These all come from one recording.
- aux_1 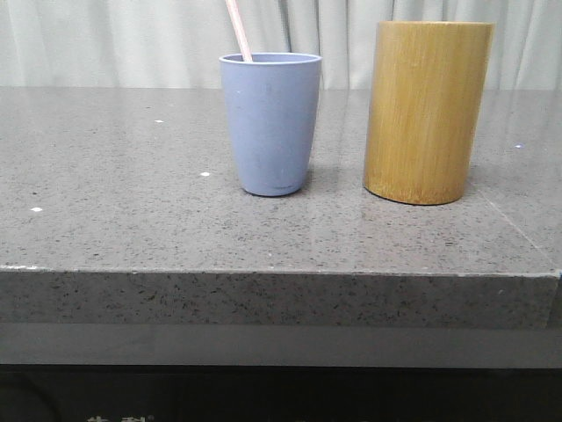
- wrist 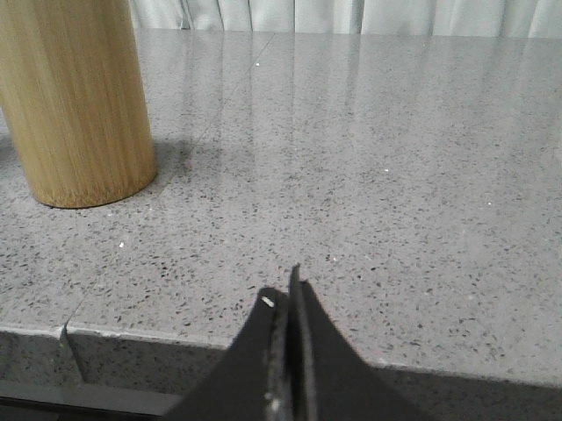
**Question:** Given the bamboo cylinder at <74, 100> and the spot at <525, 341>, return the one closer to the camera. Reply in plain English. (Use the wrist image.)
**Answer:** It looks like the spot at <525, 341> is nearer.

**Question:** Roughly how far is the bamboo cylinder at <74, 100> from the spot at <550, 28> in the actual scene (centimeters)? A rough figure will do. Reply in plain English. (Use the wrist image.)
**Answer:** They're about 71 cm apart.

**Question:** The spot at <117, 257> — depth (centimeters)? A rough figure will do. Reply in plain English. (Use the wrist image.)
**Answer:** I'd estimate 23 cm.

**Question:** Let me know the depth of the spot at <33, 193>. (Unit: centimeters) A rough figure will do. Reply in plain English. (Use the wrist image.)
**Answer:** It's roughly 27 cm from the lens.

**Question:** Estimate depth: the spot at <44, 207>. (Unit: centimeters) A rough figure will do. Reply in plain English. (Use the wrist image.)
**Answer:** It's roughly 27 cm from the lens.

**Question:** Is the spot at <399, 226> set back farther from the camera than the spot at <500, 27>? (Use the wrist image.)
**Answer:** no

